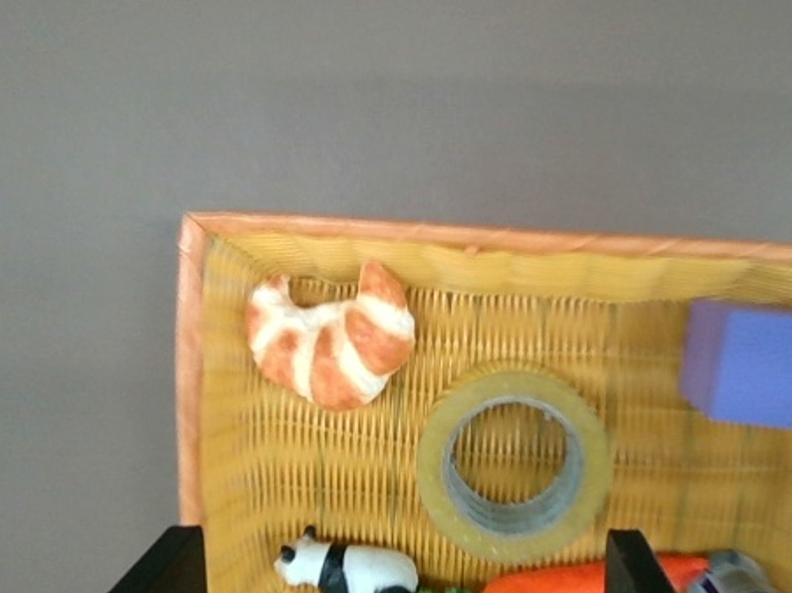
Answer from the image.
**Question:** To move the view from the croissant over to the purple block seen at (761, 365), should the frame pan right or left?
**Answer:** right

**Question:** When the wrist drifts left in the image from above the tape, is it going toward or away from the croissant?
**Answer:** toward

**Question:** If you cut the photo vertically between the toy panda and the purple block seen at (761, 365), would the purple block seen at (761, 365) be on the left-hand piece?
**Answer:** no

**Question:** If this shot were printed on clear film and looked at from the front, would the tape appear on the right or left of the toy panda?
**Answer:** right

